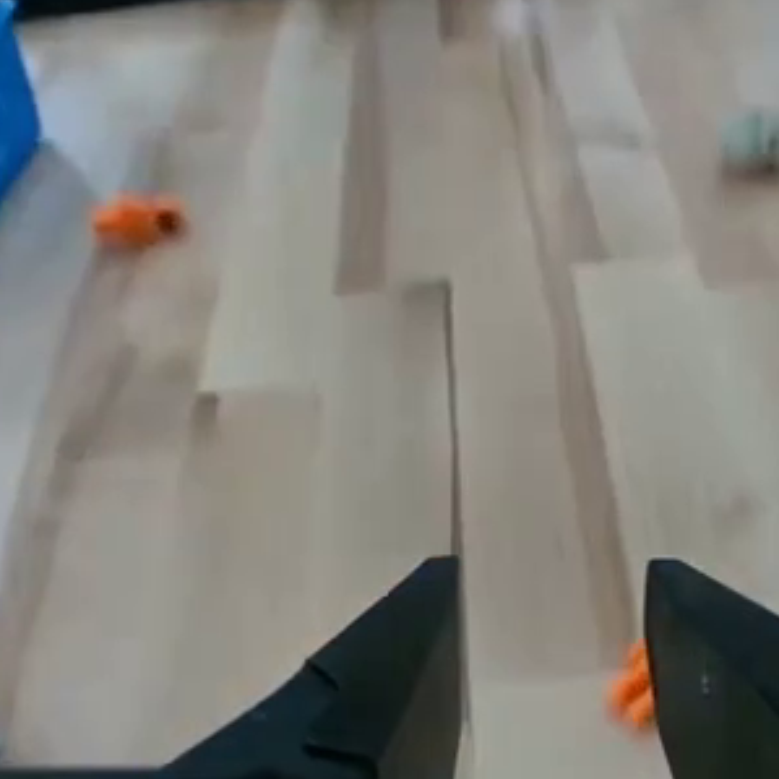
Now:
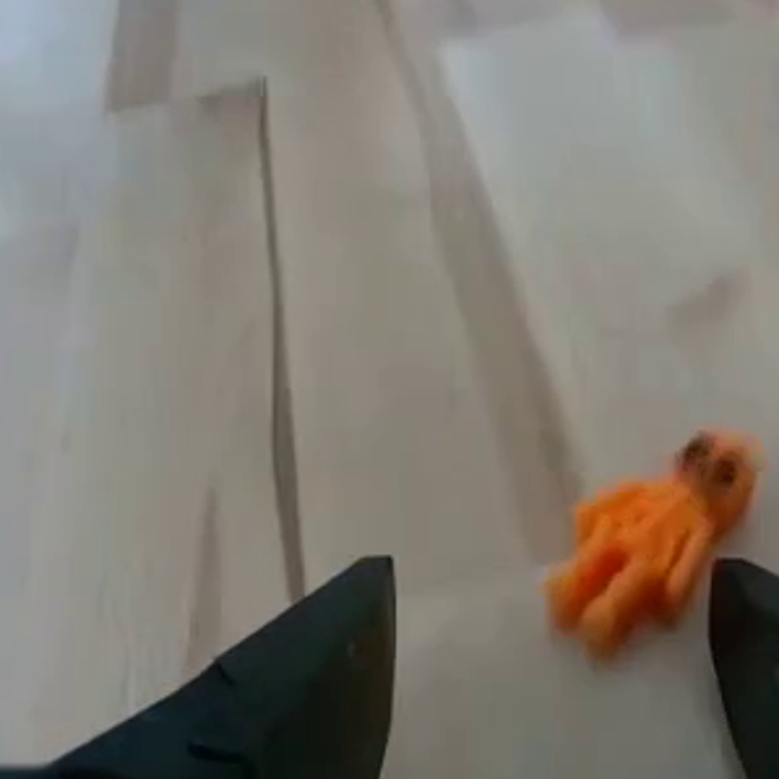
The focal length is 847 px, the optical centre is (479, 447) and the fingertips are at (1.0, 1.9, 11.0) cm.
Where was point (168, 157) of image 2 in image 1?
[381, 339]
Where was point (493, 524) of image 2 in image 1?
[578, 645]
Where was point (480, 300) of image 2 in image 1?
[588, 490]
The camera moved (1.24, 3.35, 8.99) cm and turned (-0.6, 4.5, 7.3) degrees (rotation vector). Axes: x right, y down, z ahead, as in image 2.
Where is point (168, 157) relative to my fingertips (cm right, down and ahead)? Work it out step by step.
Match in image 1: (381, 339)
Lens distortion: small
Corrected for the turn = (381, 339) rotated by (0.6, -4.5, -7.3) degrees = (299, 346)
Shift in y = 346 - 157 = 189 px
Pixels from centre = 346 - 447 = -101 px
Depth = (focal length × move down - pixels from centre × move ahead) / shift = (847 × 3.35 - (-101) × 8.99) / 189 = (2837.45 - (-907.99)) / 189 = 3745.44 / 189 = 19.8 cm
Right of the camera = (x - centre x) × depth / focal length = (168 - 479) × 19.8 / 847 = -7.3 cm
Down from the camera = (y - centre y) × depth / focal length = (157 - 447) × 19.8 / 847 = -6.8 cm
From the fingertips = (right, down, depth) - fingertips = (-7.3, -6.8, 19.8) - (1.0, 1.9, 11.0) = (-8.3, -8.7, 8.8) cm
Between the fingers? no
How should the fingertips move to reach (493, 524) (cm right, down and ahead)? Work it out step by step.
Match in image 1: (578, 645)
Lens distortion: small
Corrected for the turn = (578, 645) rotated by (0.6, -4.5, -7.3) degrees = (535, 624)
Shift in y = 624 - 524 = 100 px
Pixels from centre = 624 - 447 = 177 px
Depth = (focal length × move down - pixels from centre × move ahead) / shift = (847 × 3.35 - 177 × 8.99) / 100 = (2837.45 - 1591.23) / 100 = 1246.22 / 100 = 12.5 cm
Right of the camera = (x - centre x) × depth / focal length = (493 - 479) × 12.5 / 847 = 0.2 cm
Down from the camera = (y - centre y) × depth / focal length = (524 - 447) × 12.5 / 847 = 1.1 cm
From the fingertips = (right, down, depth) - fingertips = (0.2, 1.1, 12.5) - (1.0, 1.9, 11.0) = (-0.8, -0.8, 1.5) cm
Between the fingers? no
